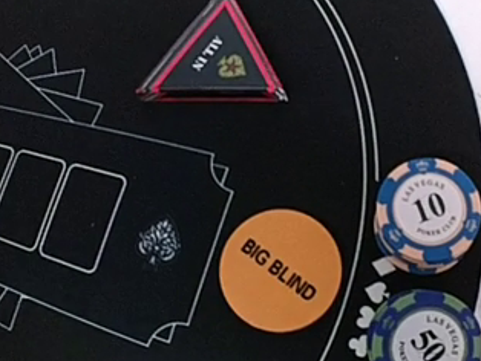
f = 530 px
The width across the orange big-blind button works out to 49 mm.
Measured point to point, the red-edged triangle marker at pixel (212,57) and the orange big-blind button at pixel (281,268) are 103 mm apart.
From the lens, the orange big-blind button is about 208 mm away.
